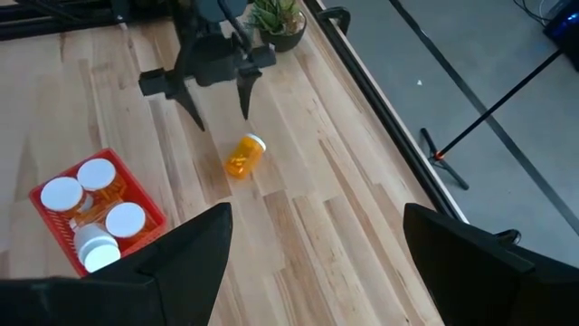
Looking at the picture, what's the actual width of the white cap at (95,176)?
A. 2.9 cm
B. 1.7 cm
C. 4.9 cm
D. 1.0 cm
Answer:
C.
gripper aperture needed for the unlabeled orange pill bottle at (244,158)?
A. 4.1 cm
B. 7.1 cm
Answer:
A.
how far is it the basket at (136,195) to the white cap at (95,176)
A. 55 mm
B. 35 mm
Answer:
A.
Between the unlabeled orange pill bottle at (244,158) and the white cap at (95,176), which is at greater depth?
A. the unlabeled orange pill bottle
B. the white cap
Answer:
A.
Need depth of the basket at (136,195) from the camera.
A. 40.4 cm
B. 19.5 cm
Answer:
A.
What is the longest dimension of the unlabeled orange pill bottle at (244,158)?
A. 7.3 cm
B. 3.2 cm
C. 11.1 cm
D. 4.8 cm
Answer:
A.
